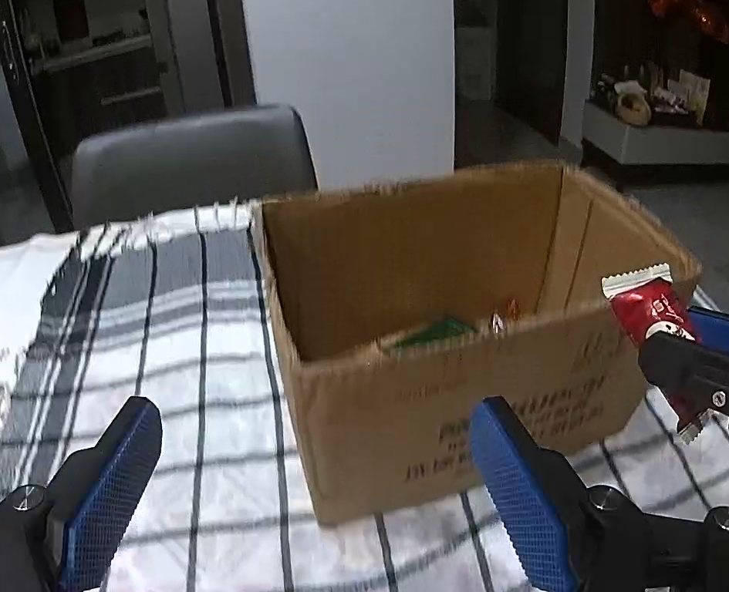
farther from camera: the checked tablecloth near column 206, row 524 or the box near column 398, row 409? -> The checked tablecloth
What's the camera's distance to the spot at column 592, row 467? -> 29.8 centimetres
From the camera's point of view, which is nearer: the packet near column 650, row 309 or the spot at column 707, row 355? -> The spot at column 707, row 355
